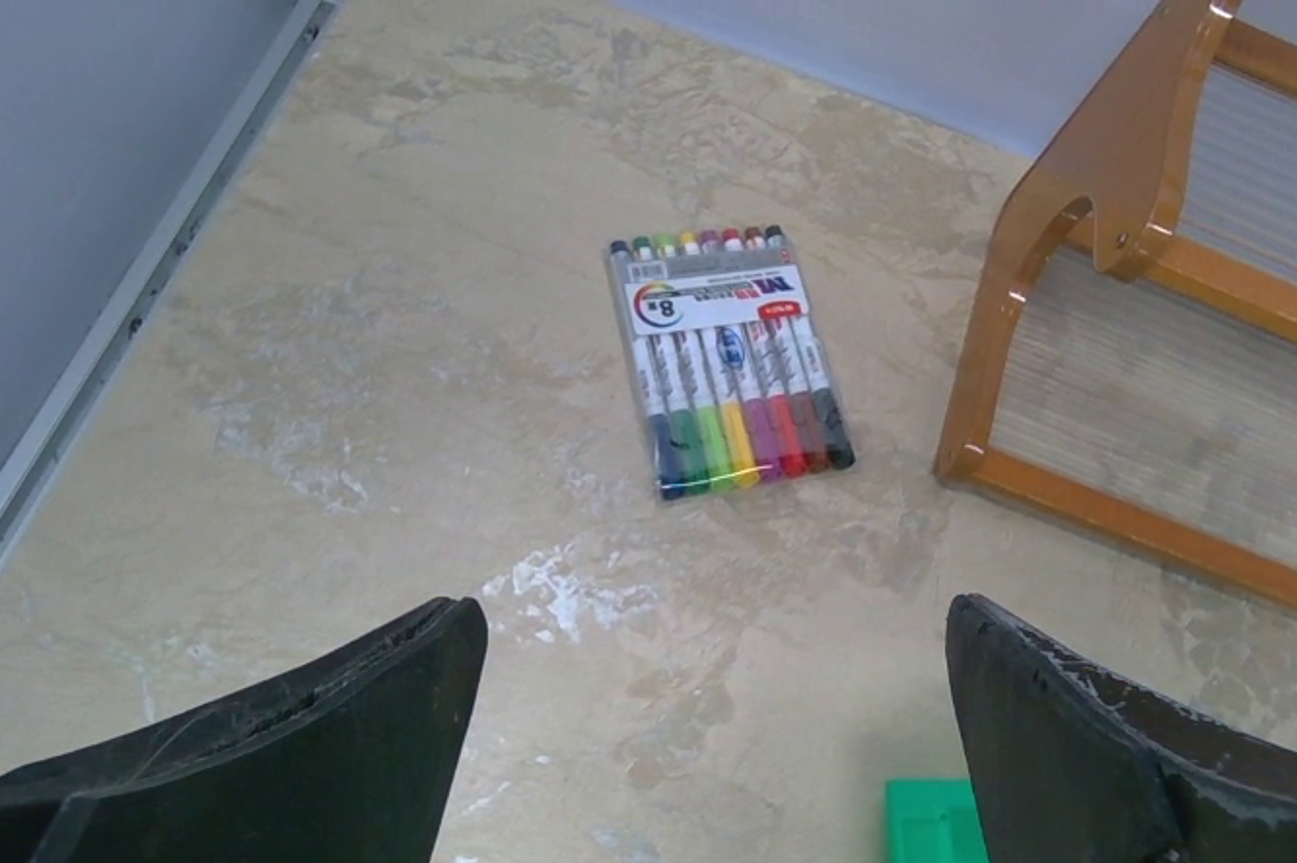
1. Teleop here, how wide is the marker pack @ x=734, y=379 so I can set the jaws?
~9.6 cm
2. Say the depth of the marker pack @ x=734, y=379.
~42.0 cm
